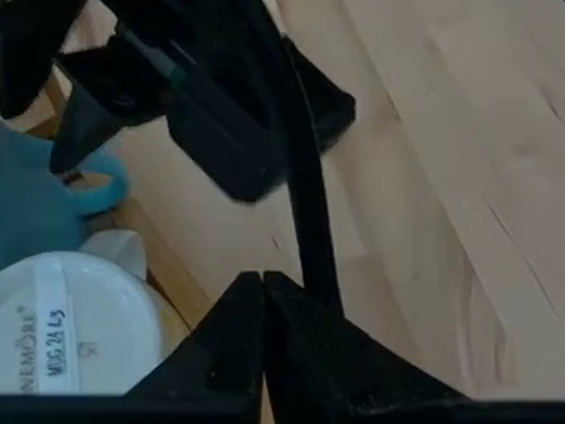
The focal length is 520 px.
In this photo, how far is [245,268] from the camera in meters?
0.275

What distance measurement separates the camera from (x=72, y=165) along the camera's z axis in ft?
0.638

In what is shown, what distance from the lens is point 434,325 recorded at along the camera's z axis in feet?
0.886

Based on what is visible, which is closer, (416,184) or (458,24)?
(416,184)

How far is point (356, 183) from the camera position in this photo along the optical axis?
0.997ft

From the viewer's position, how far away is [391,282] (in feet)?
0.914

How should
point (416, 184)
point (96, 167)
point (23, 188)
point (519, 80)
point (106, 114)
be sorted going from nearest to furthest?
point (106, 114), point (23, 188), point (96, 167), point (416, 184), point (519, 80)

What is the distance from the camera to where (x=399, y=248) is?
11.33 inches

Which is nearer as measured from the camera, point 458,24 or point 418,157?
point 418,157

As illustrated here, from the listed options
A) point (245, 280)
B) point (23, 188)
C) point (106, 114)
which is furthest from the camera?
point (23, 188)

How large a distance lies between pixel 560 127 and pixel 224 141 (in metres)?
0.277

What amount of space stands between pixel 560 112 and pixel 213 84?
0.936 feet

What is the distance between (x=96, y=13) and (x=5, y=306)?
0.872ft

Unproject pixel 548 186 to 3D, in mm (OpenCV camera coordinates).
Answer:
(150, -15, 313)

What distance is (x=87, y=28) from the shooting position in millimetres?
342

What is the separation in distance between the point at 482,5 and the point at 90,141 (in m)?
0.308

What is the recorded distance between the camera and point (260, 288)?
0.096m

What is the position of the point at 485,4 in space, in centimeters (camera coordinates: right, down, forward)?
(14.0, -14.5, 37.7)

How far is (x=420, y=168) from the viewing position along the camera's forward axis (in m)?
0.312

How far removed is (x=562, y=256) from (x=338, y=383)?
0.884 feet

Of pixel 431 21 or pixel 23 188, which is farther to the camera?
pixel 431 21

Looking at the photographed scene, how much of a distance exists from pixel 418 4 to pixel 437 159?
12.8cm

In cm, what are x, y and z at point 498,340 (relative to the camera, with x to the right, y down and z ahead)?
(10.6, 6.3, 27.0)
